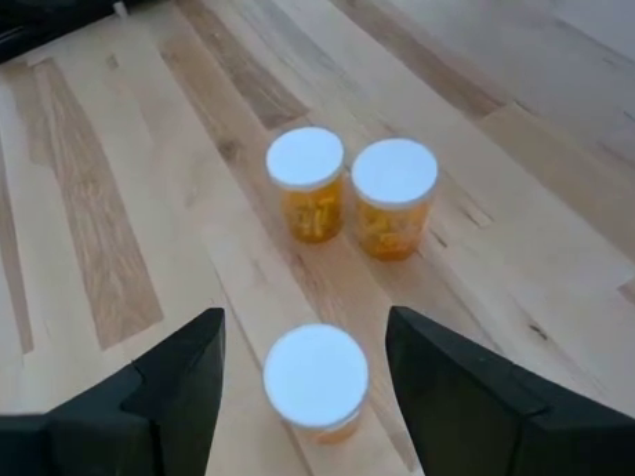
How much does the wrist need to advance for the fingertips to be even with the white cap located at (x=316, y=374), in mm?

It's 67mm.

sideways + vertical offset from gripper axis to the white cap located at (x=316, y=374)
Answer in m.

Move the gripper 0.011m right and 0.061m down.

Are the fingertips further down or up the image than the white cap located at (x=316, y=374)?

The fingertips are further up in the image.

